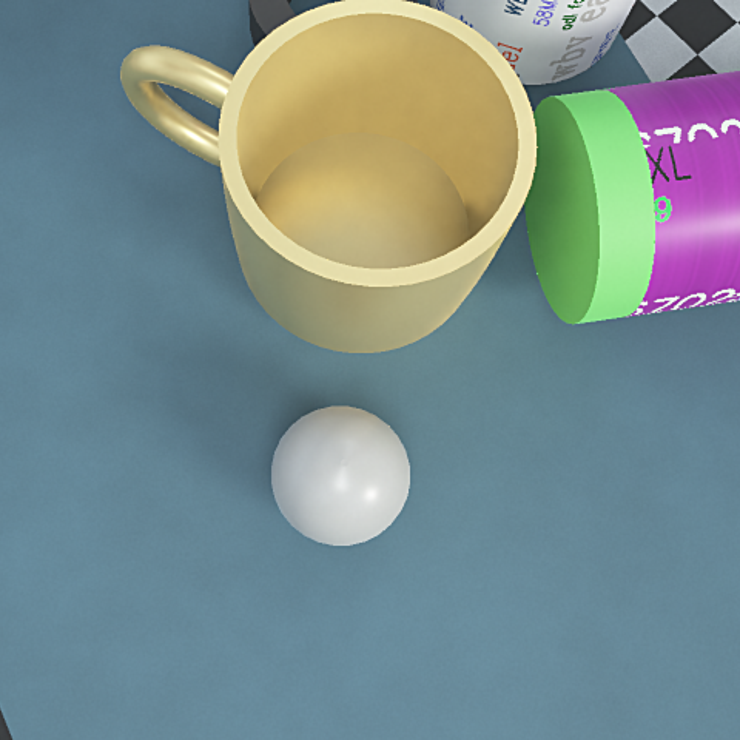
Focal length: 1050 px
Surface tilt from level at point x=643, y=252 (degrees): 45 deg
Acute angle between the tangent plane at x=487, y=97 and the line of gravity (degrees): 0 deg
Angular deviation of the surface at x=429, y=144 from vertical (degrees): 4 deg
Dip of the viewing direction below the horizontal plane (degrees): 74 deg
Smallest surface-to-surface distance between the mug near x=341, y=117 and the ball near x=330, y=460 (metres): 0.021 metres
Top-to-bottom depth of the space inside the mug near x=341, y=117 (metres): 0.064 metres
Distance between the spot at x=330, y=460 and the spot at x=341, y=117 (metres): 0.119 metres
